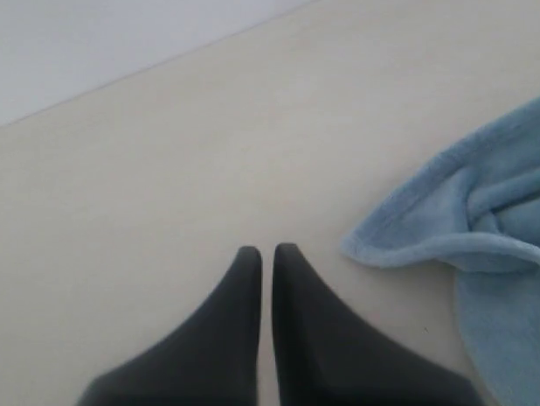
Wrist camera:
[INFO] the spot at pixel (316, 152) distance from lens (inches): 19.7
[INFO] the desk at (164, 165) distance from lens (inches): 22.2
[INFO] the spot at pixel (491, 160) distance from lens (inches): 16.7
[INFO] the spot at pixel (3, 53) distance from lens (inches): 23.6
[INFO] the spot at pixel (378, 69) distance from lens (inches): 21.0
